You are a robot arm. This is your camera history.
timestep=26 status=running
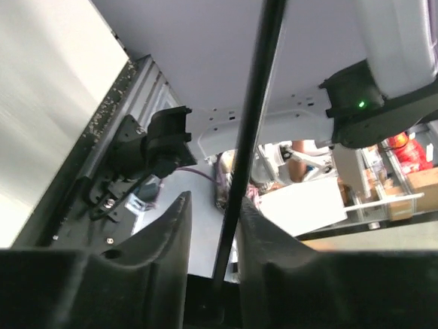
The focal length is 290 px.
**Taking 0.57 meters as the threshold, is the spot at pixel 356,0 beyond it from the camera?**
no

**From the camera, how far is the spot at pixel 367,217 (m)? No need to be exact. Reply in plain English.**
The camera is separated from the spot at pixel 367,217 by 3.6 meters.

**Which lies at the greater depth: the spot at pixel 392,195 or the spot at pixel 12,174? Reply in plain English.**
Comparing the spot at pixel 392,195 with the spot at pixel 12,174, the object at greater depth is the spot at pixel 392,195.

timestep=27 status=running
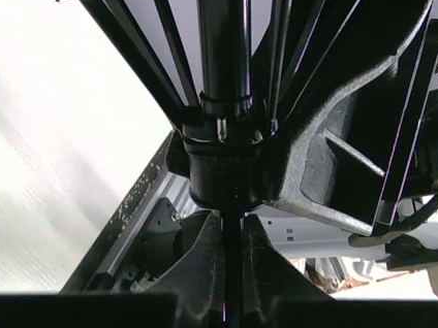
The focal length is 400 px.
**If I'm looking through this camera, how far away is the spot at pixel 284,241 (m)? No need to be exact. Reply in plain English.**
The distance from the camera to the spot at pixel 284,241 is 0.5 meters.

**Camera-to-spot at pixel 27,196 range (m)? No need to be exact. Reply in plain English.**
As far as I can tell, the spot at pixel 27,196 is 0.4 meters from the camera.

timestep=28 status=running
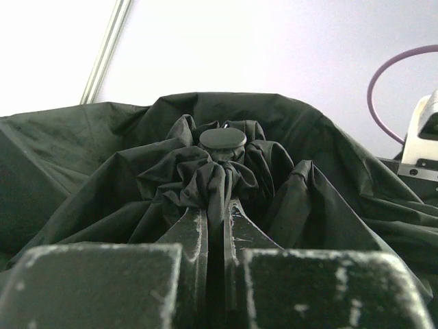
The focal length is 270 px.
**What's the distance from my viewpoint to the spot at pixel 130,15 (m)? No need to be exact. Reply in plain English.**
The camera sees the spot at pixel 130,15 at a depth of 0.8 meters.

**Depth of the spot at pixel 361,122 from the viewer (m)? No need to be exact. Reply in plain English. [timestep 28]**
As far as I can tell, the spot at pixel 361,122 is 0.8 meters from the camera.

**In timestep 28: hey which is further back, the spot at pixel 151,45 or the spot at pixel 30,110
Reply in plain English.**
Between the spot at pixel 151,45 and the spot at pixel 30,110, the more distant from the lens is the spot at pixel 151,45.

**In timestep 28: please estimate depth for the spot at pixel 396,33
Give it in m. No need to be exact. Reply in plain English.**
The camera sees the spot at pixel 396,33 at a depth of 0.7 meters.

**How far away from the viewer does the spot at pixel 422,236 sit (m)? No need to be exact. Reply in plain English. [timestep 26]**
The z-distance from the camera to the spot at pixel 422,236 is 3.3 meters.

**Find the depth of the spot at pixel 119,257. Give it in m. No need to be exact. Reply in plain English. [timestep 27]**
The spot at pixel 119,257 sits 0.5 meters from the camera.

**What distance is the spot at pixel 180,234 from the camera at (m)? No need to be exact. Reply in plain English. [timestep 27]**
The spot at pixel 180,234 sits 0.5 meters from the camera.

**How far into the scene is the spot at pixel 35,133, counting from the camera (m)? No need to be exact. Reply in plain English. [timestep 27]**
The spot at pixel 35,133 has a depth from the camera of 0.5 meters.

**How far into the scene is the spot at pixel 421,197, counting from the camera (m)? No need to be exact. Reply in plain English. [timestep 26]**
Seen from the camera, the spot at pixel 421,197 lies at a depth of 3.2 meters.

